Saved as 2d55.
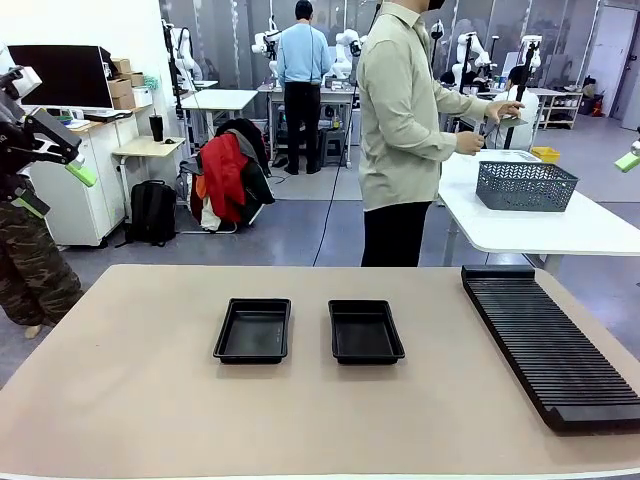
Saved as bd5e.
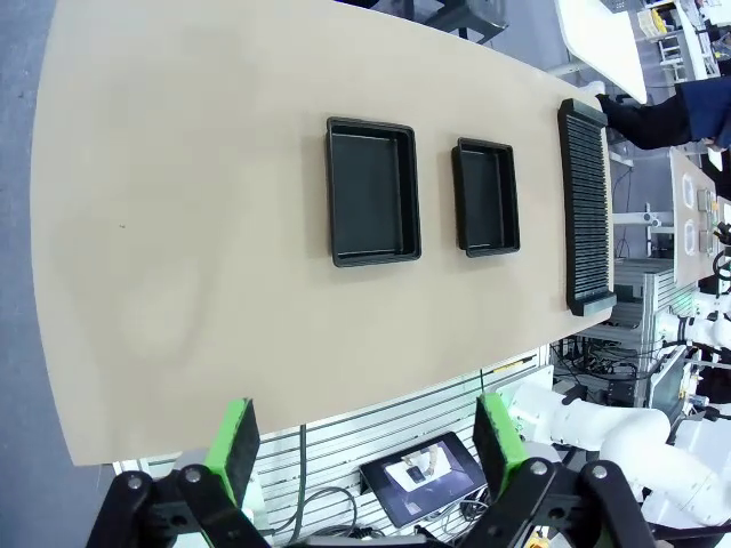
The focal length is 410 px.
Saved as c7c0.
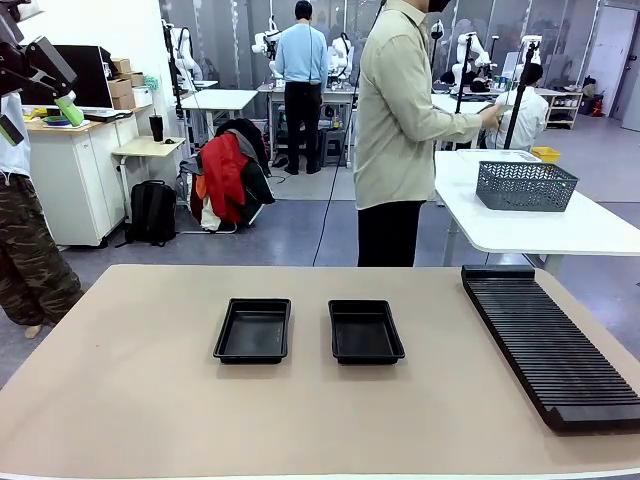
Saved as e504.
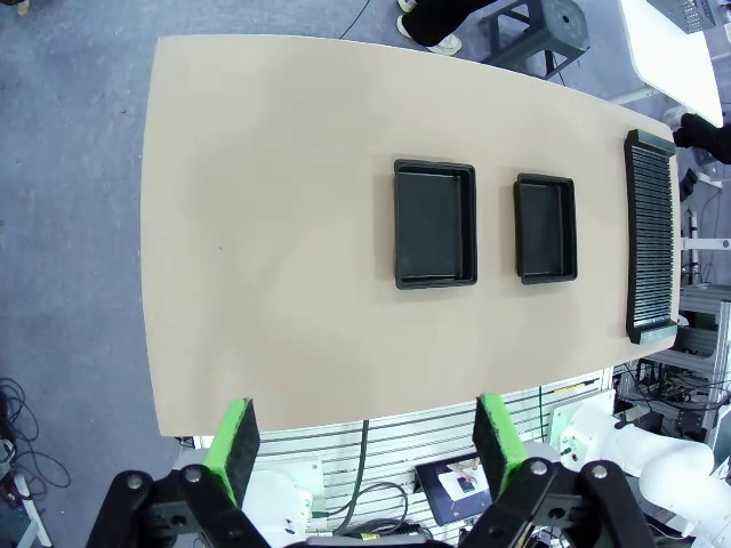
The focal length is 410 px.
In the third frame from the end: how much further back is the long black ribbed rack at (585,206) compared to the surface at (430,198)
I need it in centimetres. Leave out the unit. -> 21.5
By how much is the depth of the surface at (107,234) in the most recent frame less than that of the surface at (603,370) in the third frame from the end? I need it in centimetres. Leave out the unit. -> 131.6
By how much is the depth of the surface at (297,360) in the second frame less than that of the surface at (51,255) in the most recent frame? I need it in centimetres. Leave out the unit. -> 65.6
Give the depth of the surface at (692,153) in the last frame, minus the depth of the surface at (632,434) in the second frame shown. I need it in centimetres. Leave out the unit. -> 163.4
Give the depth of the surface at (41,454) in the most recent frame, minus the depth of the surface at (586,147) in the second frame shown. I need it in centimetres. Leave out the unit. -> 36.4
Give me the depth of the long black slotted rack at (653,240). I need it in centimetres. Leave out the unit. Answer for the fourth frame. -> 79.1
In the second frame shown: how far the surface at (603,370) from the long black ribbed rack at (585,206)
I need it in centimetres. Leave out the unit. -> 225.7
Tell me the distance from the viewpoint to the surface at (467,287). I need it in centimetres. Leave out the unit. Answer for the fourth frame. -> 66.4
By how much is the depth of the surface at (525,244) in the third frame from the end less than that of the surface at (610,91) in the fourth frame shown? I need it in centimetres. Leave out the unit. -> 119.8
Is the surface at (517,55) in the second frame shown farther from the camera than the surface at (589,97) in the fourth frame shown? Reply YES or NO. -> YES
